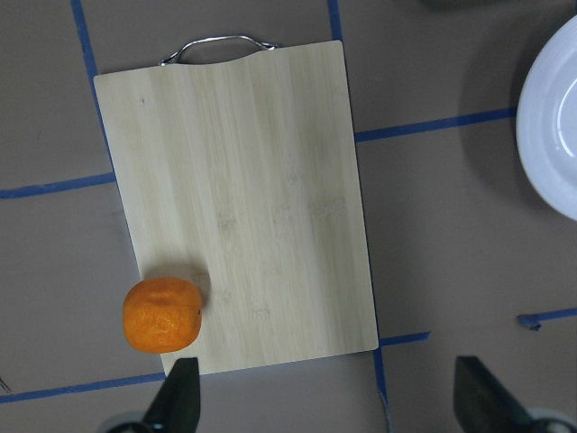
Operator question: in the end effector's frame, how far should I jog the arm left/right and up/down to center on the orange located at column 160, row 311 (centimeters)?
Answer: 13.4 cm to the left, 5.4 cm down.
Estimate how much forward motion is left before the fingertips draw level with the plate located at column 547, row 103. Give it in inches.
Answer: 10.4 in.
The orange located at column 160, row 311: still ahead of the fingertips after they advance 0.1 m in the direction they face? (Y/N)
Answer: Y.
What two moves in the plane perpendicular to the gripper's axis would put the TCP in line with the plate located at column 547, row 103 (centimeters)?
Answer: 23.5 cm to the right, 14.0 cm up.
